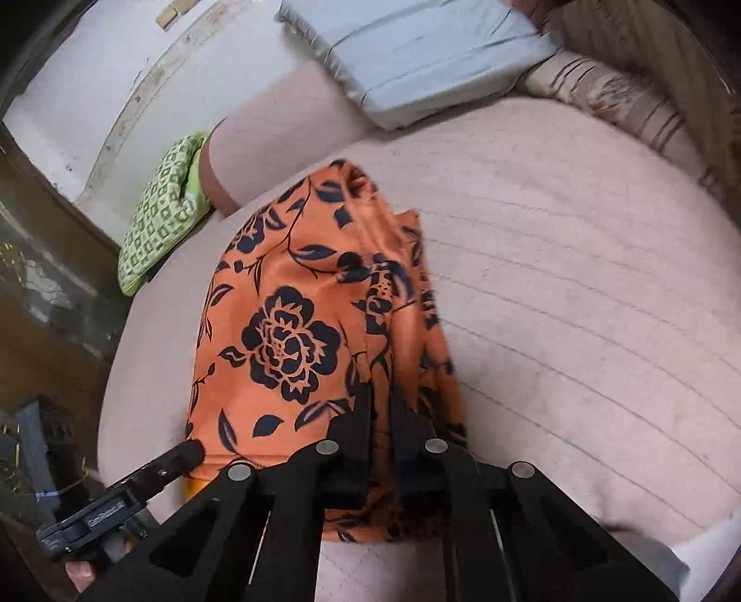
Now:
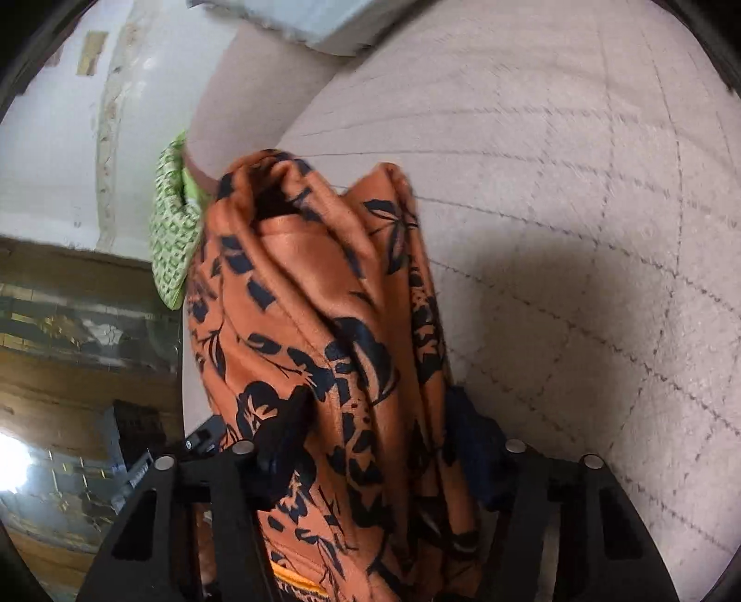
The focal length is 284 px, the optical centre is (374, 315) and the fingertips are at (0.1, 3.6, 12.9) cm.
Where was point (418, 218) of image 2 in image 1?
[424, 250]
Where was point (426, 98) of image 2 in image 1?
[438, 182]
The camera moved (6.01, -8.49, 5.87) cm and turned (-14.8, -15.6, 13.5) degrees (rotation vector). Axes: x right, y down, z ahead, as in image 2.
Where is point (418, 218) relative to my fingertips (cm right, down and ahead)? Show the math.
In image 1: (424, 250)
Lens distortion: small
With the camera's turn undone = (424, 250) rotated by (14.8, 15.6, -13.5) degrees = (490, 133)
Disparity in y = 133 - 218 = -85 px
Pixels from centre = 133 - 315 = -182 px
Depth = (focal length · move down - pixels from centre · move ahead) / disparity = (284 · (-8.49) - (-182) · 5.87) / (-85) = (-2411.16 - (-1068.34)) / (-85) = -1342.82 / (-85) = 15.8 cm
Right of the camera ≈ 2.6 cm
Down from the camera ≈ -5.7 cm
From the fingertips = (right, down, depth) - fingertips = (2.6, -5.7, 15.8) - (0.1, 3.6, 12.9) = (2.5, -9.3, 2.9) cm
Between the fingers? no
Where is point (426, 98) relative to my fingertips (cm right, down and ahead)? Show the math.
In image 1: (438, 182)
Lens distortion: too large to triangulate
Depth by eye ≈ 16.7 cm
Right of the camera ≈ 4.0 cm
Down from the camera ≈ -16.6 cm
From the fingertips = (right, down, depth) - fingertips = (4.0, -16.6, 16.7) - (0.1, 3.6, 12.9) = (3.9, -20.2, 3.8) cm
Between the fingers? no
